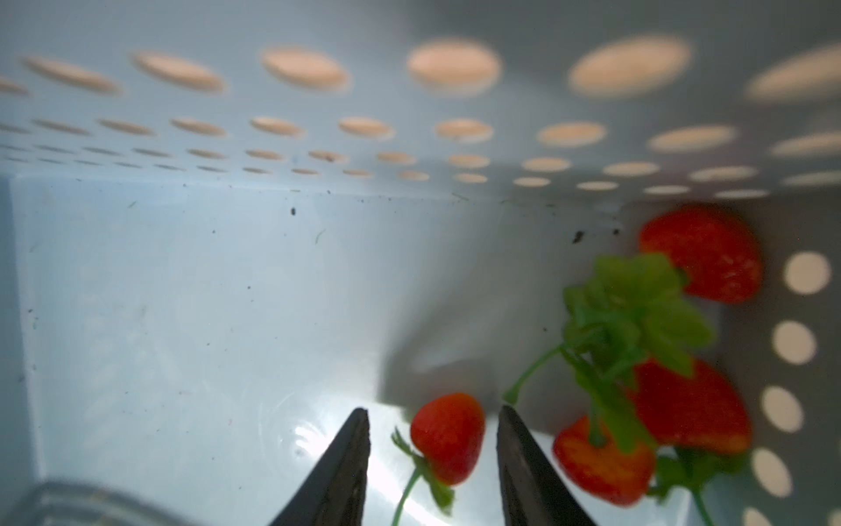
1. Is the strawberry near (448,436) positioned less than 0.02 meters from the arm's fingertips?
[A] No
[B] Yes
[B]
